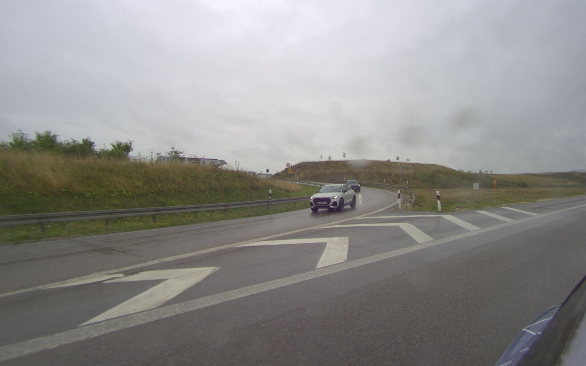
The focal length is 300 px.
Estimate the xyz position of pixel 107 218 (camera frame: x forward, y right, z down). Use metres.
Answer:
(11.96, -7.15, 1.48)

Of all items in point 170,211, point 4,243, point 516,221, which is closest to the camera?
point 4,243

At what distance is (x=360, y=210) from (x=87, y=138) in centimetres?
2175

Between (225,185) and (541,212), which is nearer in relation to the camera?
(541,212)

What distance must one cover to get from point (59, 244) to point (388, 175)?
172ft

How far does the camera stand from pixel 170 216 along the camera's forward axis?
54.3 ft

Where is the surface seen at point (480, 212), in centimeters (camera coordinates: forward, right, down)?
(1423, 901, 150)

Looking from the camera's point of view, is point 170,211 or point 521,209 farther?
point 521,209

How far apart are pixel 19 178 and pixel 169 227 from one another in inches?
322

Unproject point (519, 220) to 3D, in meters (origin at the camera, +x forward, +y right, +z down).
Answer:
(11.50, 8.73, 1.50)

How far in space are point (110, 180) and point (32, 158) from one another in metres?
3.98

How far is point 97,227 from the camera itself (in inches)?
442

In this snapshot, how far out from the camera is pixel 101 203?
1493 cm

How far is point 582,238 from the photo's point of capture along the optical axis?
26.5ft

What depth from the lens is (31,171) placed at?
46.0 feet

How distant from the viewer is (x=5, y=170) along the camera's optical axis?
13.5 m

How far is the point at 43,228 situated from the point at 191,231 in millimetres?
6847

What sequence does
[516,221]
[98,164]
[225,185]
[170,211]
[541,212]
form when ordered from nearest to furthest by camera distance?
[516,221] < [170,211] < [541,212] < [98,164] < [225,185]

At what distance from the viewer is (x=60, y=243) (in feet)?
26.3

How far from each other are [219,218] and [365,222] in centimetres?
773

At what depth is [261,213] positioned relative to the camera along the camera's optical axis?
58.1 feet

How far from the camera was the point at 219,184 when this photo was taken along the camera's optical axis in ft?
75.4

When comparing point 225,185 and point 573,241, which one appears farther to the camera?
point 225,185
